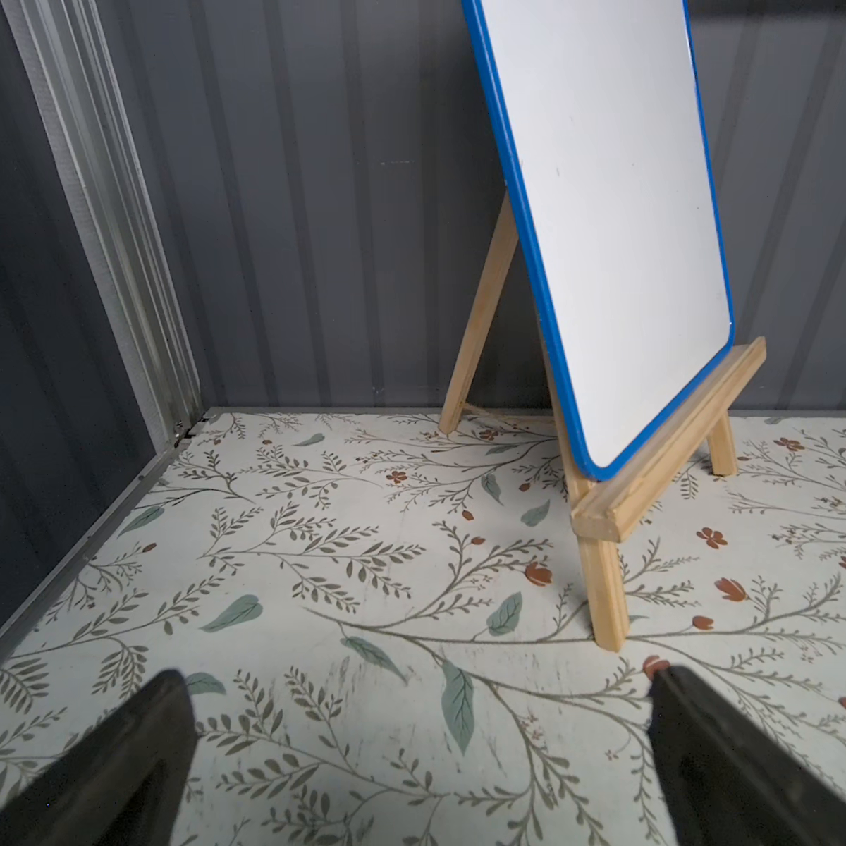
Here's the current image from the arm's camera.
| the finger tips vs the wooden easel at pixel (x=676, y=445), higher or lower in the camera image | lower |
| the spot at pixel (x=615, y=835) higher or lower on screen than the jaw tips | lower |
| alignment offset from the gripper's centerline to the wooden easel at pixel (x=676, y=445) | 12.8 centimeters to the right / 2.6 centimeters down |
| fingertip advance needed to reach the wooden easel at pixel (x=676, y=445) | 14.0 centimeters |
